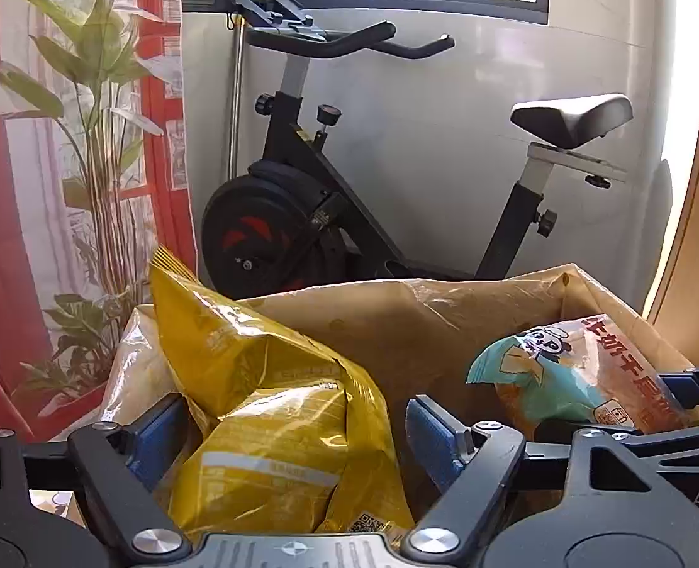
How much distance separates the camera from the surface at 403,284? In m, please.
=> 0.300
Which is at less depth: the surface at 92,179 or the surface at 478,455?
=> surface at 478,455
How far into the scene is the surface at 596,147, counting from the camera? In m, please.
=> 0.874
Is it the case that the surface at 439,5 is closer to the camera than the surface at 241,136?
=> Yes
